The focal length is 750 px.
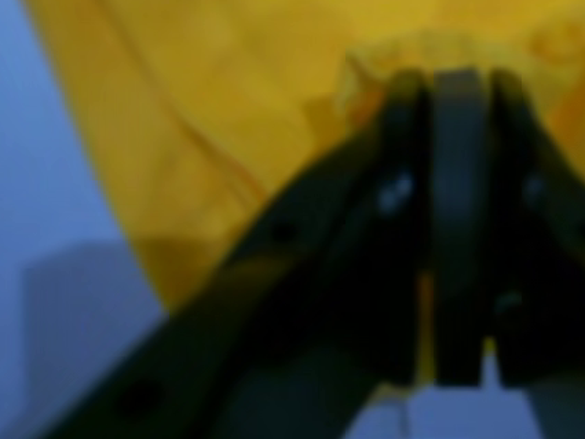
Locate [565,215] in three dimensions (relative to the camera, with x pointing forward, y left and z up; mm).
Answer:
(85, -32, 0)

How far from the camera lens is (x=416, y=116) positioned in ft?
0.346

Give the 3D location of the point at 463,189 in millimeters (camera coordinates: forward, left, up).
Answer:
(99, -23, 4)

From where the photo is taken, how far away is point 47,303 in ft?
0.599

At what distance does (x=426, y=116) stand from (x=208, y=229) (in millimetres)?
77

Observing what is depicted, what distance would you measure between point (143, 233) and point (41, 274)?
0.024 m

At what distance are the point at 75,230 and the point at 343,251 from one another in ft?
0.333

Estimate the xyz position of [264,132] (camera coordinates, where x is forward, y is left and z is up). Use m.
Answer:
(0.161, 0.005, 0.018)

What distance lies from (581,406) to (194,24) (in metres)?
0.112

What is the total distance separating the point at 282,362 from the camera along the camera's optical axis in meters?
0.080

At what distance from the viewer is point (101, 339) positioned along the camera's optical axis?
0.184 metres

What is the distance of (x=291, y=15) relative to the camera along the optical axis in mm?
160

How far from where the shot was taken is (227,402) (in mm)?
70

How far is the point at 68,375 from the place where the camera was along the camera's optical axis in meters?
0.187

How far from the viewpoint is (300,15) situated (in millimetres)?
160

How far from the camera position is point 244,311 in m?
0.078

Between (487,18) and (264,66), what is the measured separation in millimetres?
49

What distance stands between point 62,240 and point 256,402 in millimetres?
113
